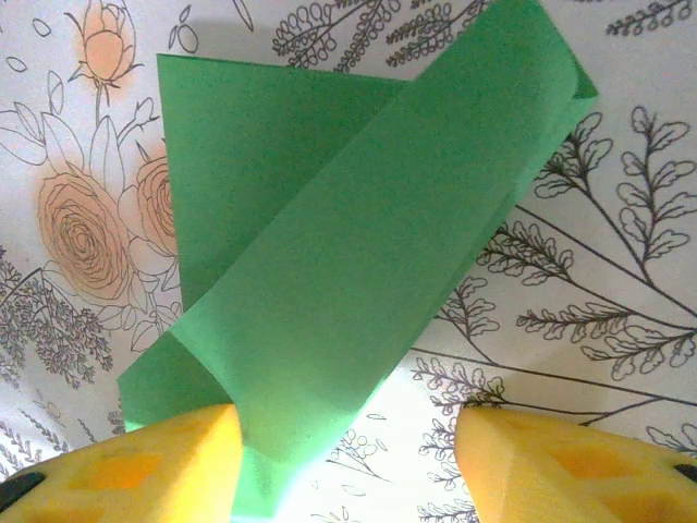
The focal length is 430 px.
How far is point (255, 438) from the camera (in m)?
0.10
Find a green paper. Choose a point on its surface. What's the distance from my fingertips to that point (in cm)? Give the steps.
Where the fingertips would meet: at (357, 423), depth ≈ 9.3 cm
Green paper: at (338, 198), depth ≈ 7.7 cm
Ahead = object depth - fingertip depth = 7.7 - 9.3 = -1.6 cm
Right of the fingertips ≈ -0.4 cm
Down from the fingertips ≈ -4.7 cm
Total distance = sqrt(ahead^2 + right^2 + down^2) = sqrt((-1.6)^2 + (-0.4)^2 + (-4.7)^2) = 5.0 cm
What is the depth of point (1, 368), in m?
0.18
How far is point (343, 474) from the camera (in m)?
0.11
